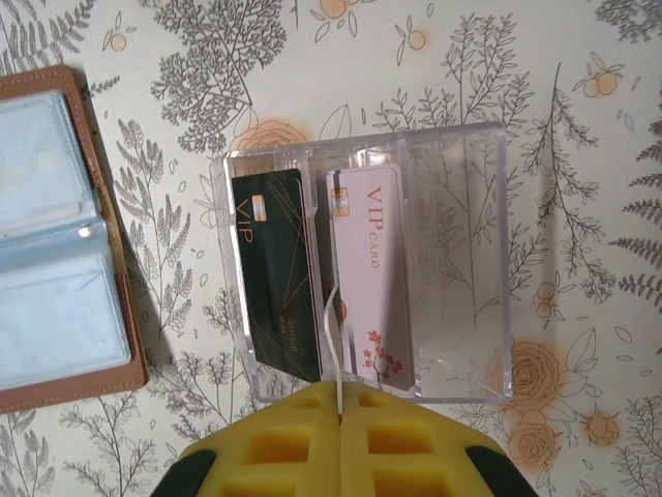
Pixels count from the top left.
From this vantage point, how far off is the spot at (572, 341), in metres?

About 0.213 m.

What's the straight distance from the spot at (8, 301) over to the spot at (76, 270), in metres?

About 0.037 m.

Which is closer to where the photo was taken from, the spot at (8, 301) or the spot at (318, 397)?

The spot at (318, 397).

